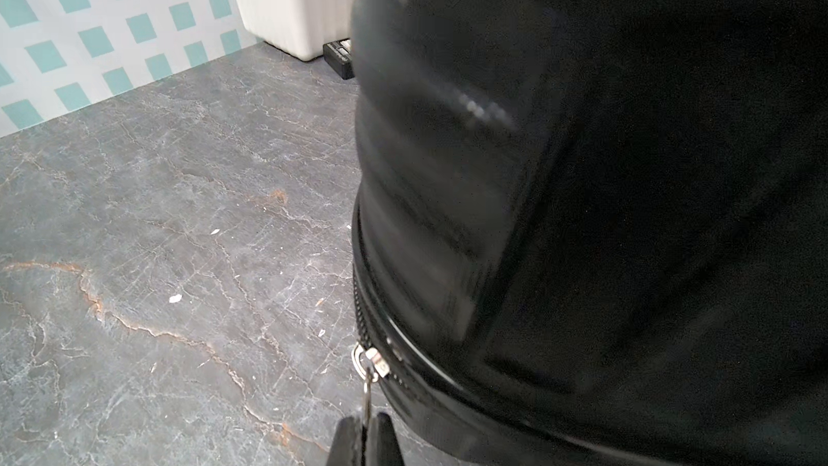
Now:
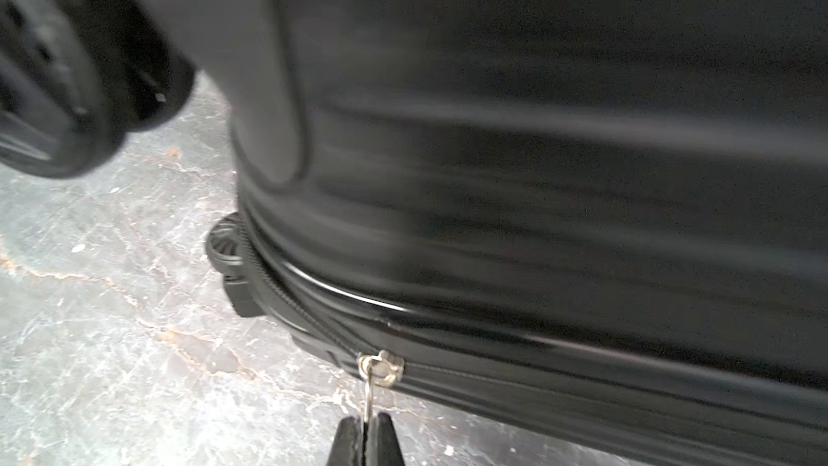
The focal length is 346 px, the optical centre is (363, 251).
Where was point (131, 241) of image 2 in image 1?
[235, 299]
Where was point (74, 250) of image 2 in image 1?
[171, 300]
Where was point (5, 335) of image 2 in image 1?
[89, 403]
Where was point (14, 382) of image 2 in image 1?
out of view
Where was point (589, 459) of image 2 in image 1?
out of view
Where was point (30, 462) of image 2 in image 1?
out of view
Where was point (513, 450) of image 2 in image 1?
out of view
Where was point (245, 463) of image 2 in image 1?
out of view
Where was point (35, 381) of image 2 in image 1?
out of view
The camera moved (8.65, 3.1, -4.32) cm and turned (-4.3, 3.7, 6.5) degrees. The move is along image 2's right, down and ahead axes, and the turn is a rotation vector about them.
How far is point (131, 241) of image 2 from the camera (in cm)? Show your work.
Match in image 1: (235, 299)
Lens distortion: small
Without the rotation = (235, 299) rotated by (4.3, -3.7, -6.5) degrees = (215, 289)
Parallax in x = 215 - 131 = 84 px
Pixels from centre = 215 - 363 = -148 px
Depth = (focal length * move right - pixels from centre * move ahead) / parallax = (346 * 8.65 - (-148) * (-4.32)) / 84 = (2992.9 - 639.36) / 84 = 2353.54 / 84 = 28.0 cm
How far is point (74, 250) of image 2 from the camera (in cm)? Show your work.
Match in image 1: (171, 300)
Lens distortion: small
Without the rotation = (171, 300) rotated by (4.3, -3.7, -6.5) degrees = (149, 298)
Parallax in x = 149 - 74 = 75 px
Pixels from centre = 149 - 363 = -214 px
Depth = (focal length * move right - pixels from centre * move ahead) / parallax = (346 * 8.65 - (-214) * (-4.32)) / 75 = (2992.9 - 924.48) / 75 = 2068.42 / 75 = 27.6 cm
